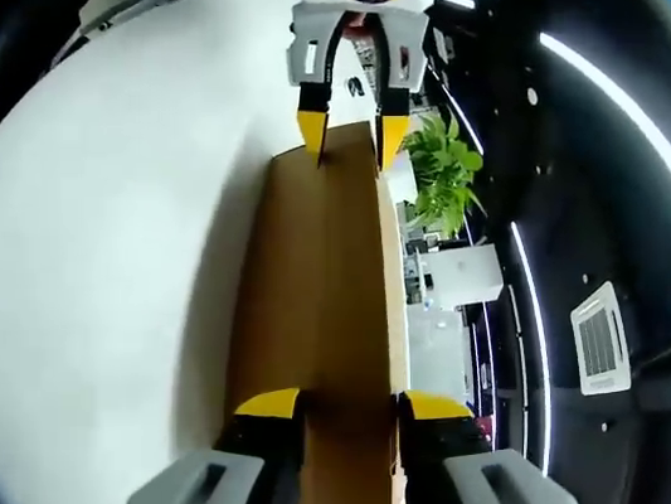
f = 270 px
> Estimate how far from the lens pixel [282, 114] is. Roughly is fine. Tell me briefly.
Its depth is about 30 cm.
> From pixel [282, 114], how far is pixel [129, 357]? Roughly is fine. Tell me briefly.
It's about 31 cm.
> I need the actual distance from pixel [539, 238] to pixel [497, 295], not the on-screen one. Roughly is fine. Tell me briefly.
About 228 cm apart.
